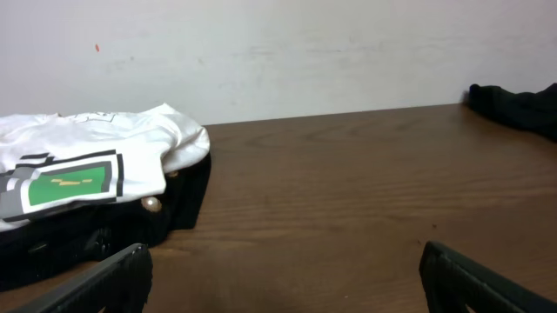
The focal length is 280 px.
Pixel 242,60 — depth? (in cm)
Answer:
Around 55.9 cm.
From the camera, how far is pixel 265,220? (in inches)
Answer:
Around 14.1 in.
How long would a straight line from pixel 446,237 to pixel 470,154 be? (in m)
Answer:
Around 0.236 m.
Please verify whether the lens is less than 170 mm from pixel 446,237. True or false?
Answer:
False.
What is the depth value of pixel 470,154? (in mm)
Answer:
Around 492 mm.
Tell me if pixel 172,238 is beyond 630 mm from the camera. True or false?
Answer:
False.
